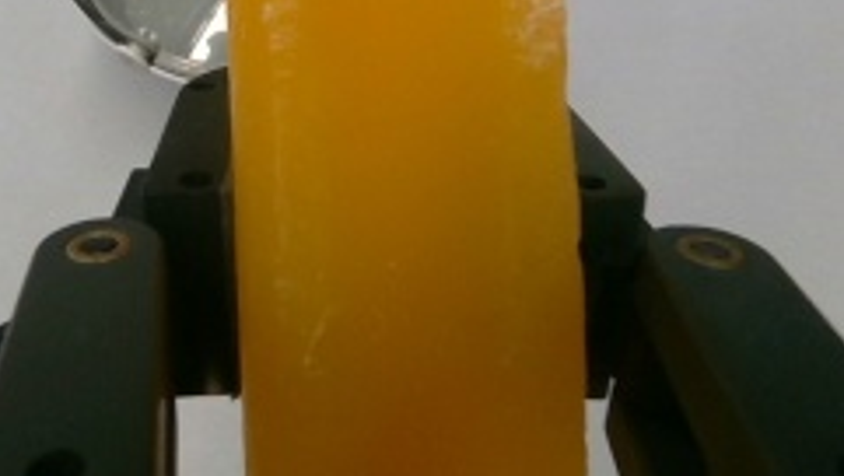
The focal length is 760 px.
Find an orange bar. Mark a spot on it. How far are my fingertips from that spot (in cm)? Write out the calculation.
Where the fingertips would meet: at (345, 118), depth ≈ 10.8 cm
Orange bar: at (407, 211), depth ≈ 7.4 cm
Forward = object depth - fingertip depth = 7.4 - 10.8 = -3.4 cm
Right of the fingertips ≈ 0.5 cm
Down from the fingertips ≈ 1.1 cm
Straight-line distance = √(forward² + right² + down²) = √((-3.4)² + 0.5² + 1.1²) = 3.6 cm
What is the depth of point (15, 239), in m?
0.23
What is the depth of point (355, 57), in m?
0.07
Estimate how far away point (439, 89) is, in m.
0.07
